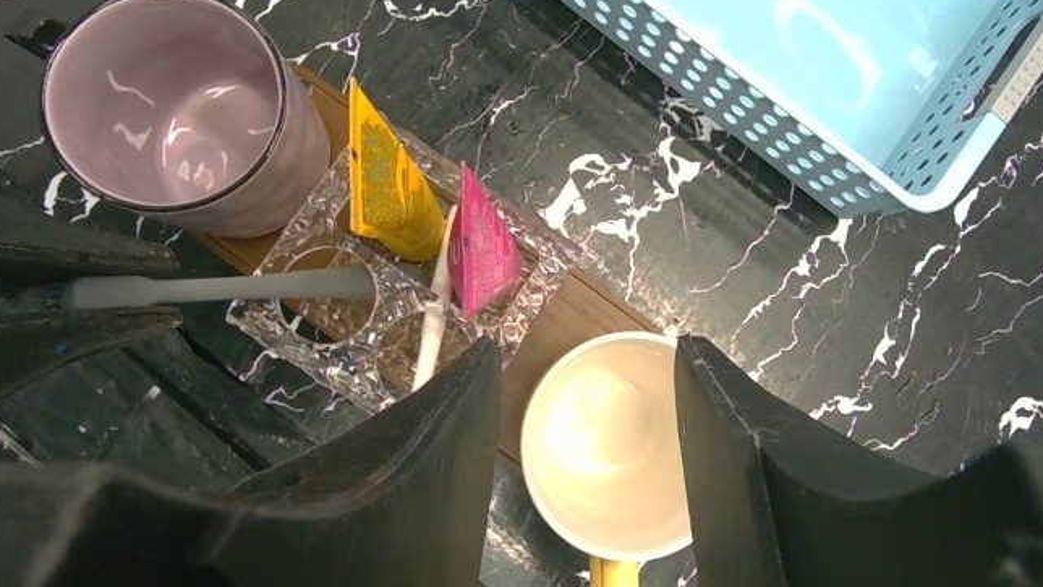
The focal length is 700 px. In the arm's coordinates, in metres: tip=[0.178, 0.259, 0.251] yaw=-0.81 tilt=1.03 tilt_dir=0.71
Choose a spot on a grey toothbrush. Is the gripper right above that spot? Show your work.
Grey toothbrush: at (123, 284)
Where the gripper would land: (565, 355)
Offset right in the picture: about -0.115 m
Offset up in the picture: about 0.017 m
Picture right, in the arm's axes = (cos(yaw), sin(yaw)) = (cos(-0.81), sin(-0.81)) = (0.689, -0.724)
Picture up, in the arm's axes = (-sin(yaw), cos(yaw)) = (0.724, 0.689)
Move = offset right * picture right + offset up * picture up = -0.115 * (0.689, -0.724) + 0.017 * (0.724, 0.689) = (-0.067, 0.095) m
New position = tip + move = (0.178, 0.259) + (-0.067, 0.095) = (0.111, 0.354) m
Distance to move = sqrt((-0.067)^2 + 0.095^2) = 0.116 m
Lined up (within 0.02 m)? 0.116 >= 0.02, so no
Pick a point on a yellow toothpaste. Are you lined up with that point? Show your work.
Yellow toothpaste: at (394, 209)
Where the gripper would land: (565, 355)
Offset right in the picture: about -0.057 m
Offset up in the picture: about 0.047 m
Picture right, in the arm's axes = (cos(yaw), sin(yaw)) = (cos(-0.81), sin(-0.81)) = (0.689, -0.724)
Picture up, in the arm's axes = (-sin(yaw), cos(yaw)) = (0.724, 0.689)
Move = offset right * picture right + offset up * picture up = -0.057 * (0.689, -0.724) + 0.047 * (0.724, 0.689) = (-0.005, 0.074) m
New position = tip + move = (0.178, 0.259) + (-0.005, 0.074) = (0.173, 0.333) m
Distance to move = sqrt((-0.005)^2 + 0.074^2) = 0.074 m
Lined up (within 0.02 m)? 0.074 >= 0.02, so no
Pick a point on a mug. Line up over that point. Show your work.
Mug: at (185, 130)
Where the gripper would land: (565, 355)
Offset right in the picture: about -0.180 m
Offset up in the picture: about 0.111 m
Picture right, in the arm's axes = (cos(yaw), sin(yaw)) = (cos(-0.81), sin(-0.81)) = (0.689, -0.724)
Picture up, in the arm's axes = (-sin(yaw), cos(yaw)) = (0.724, 0.689)
Move = offset right * picture right + offset up * picture up = -0.180 * (0.689, -0.724) + 0.111 * (0.724, 0.689) = (-0.044, 0.207) m
New position = tip + move = (0.178, 0.259) + (-0.044, 0.207) = (0.134, 0.466) m
Distance to move = sqrt((-0.044)^2 + 0.207^2) = 0.212 m
Lined up before moving (within 0.02 m)? 0.212 >= 0.02, so no
